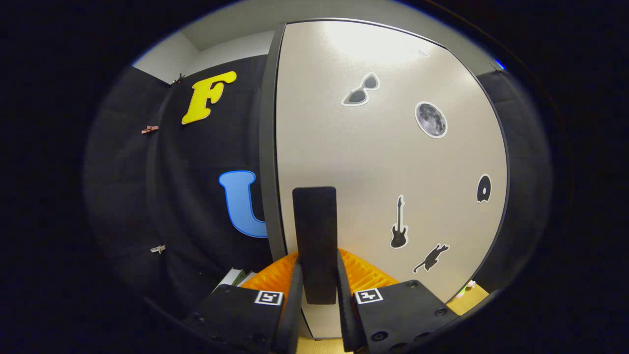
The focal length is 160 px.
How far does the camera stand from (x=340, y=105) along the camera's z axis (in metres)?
0.128

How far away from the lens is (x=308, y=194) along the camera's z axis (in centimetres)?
10.0

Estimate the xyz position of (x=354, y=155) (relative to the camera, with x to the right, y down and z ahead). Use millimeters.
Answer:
(30, -27, 131)

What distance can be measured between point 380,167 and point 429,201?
2.70 inches

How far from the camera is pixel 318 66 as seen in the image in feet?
0.418

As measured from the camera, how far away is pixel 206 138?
16.98 inches

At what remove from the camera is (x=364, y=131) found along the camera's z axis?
12.9 centimetres

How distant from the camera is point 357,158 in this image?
0.429 ft

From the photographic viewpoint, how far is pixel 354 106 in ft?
0.418

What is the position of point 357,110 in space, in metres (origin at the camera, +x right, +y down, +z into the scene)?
(0.035, -0.074, 0.128)

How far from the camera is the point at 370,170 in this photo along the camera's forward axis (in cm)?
13.1

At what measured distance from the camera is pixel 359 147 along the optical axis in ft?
0.426

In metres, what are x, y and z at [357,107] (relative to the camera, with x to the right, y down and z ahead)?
(0.035, -0.078, 0.127)
